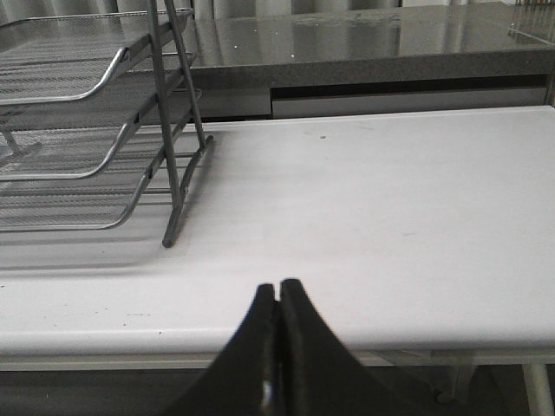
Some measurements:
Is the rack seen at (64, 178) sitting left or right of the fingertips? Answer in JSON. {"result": "left"}
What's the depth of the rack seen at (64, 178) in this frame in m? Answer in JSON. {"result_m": 0.363}
